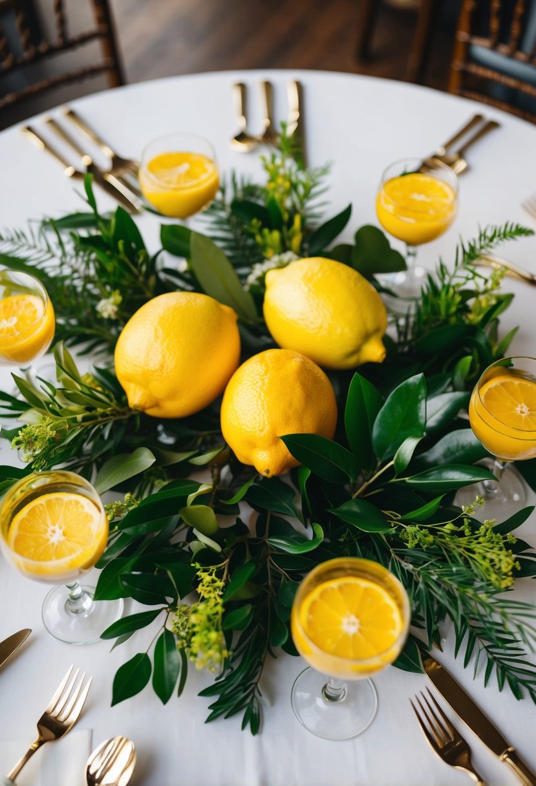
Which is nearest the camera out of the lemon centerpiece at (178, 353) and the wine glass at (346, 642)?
wine glass
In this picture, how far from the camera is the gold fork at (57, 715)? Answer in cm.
74.6
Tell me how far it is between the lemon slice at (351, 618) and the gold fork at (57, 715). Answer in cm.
22.9
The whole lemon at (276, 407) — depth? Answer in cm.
77.2
